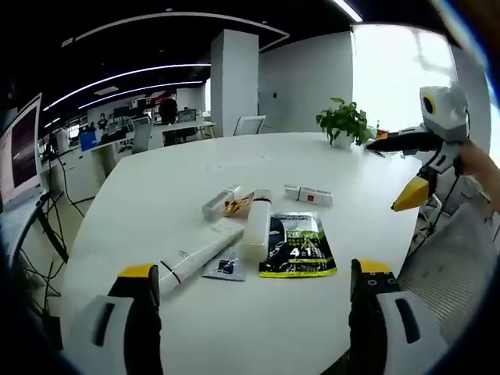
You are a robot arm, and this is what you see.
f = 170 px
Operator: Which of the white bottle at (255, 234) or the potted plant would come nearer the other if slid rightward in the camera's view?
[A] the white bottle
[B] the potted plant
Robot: [A]
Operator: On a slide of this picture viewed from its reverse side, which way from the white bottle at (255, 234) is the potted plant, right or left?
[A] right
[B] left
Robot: [B]
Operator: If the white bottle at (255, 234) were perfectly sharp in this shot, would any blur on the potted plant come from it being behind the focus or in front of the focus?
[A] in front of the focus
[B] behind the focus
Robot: [B]
